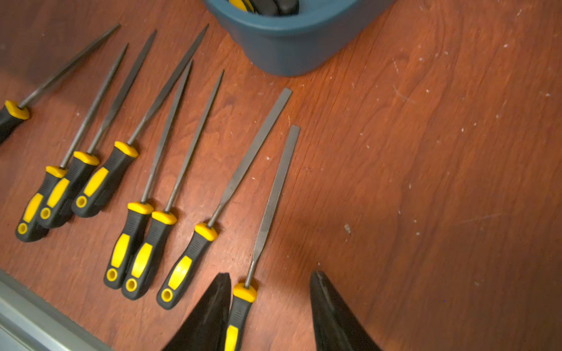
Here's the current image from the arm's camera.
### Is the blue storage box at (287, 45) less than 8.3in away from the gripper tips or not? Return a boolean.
True

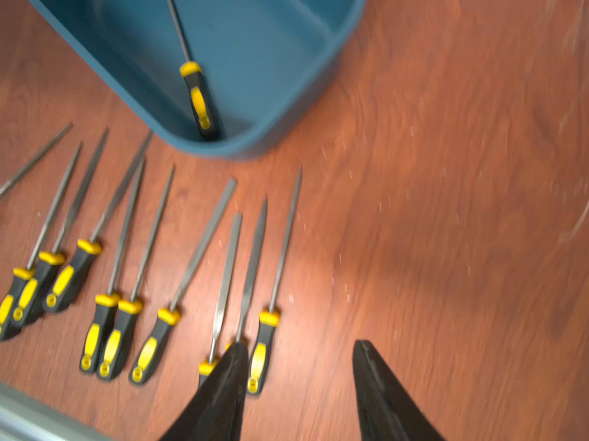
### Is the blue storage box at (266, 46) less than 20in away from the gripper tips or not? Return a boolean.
True

